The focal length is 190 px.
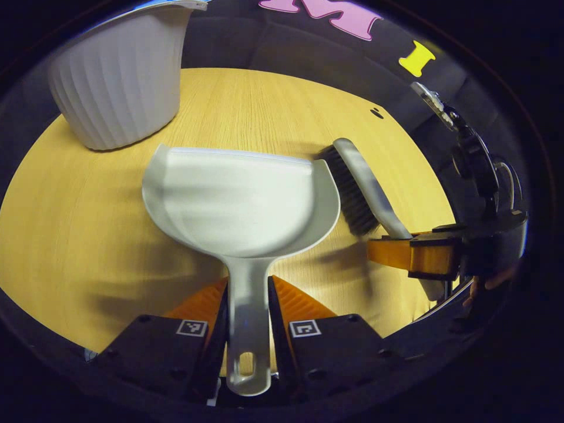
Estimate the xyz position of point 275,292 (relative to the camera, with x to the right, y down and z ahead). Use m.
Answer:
(-0.002, 0.059, 0.110)

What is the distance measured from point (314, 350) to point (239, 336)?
5.3cm

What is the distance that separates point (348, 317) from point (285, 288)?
0.171ft

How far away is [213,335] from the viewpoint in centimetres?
6.8

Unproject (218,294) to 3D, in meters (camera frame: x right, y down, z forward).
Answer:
(-0.038, 0.060, 0.103)

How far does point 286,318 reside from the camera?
84 mm

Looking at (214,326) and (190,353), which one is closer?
(190,353)

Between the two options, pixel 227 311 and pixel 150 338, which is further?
pixel 227 311

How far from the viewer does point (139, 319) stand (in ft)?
0.182

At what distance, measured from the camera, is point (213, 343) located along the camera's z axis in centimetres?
6.2

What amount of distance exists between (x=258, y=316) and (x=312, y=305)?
33mm

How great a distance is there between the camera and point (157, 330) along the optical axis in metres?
0.053

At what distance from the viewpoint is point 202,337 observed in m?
0.056

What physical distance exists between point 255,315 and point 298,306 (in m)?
0.026

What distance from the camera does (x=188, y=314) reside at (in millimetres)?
79

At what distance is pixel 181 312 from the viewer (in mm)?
79
